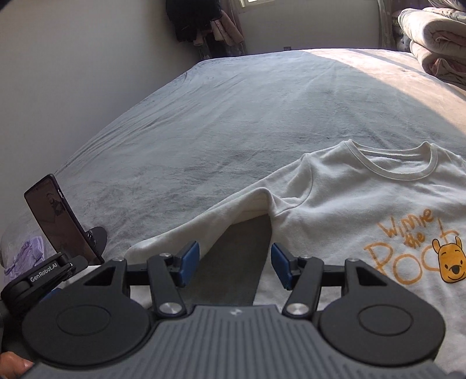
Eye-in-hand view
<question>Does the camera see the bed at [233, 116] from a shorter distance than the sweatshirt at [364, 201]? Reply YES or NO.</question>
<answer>NO</answer>
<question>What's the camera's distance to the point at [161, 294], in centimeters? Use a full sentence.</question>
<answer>Looking through the camera, the point at [161, 294] is about 6.4 cm away.</answer>
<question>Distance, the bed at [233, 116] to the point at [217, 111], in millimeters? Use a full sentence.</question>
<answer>The 3D distance between the bed at [233, 116] and the point at [217, 111] comes to 84 mm.</answer>
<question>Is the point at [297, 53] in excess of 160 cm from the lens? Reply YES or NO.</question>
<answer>NO</answer>
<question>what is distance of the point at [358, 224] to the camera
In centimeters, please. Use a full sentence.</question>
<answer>The point at [358, 224] has a depth from the camera of 21.1 cm.</answer>
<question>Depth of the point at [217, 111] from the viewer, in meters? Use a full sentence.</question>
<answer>The point at [217, 111] sits 0.580 m from the camera.</answer>
